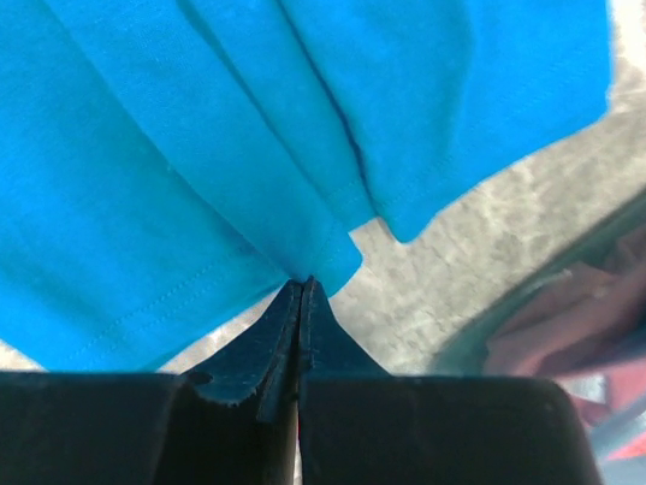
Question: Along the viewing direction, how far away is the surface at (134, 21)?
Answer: 111 mm

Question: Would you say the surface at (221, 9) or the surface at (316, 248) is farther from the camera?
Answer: the surface at (316, 248)

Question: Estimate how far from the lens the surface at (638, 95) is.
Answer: 188 mm

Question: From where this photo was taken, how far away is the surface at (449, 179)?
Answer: 168 mm

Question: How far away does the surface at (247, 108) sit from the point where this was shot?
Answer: 132 mm

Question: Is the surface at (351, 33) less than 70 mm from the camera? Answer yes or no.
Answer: no

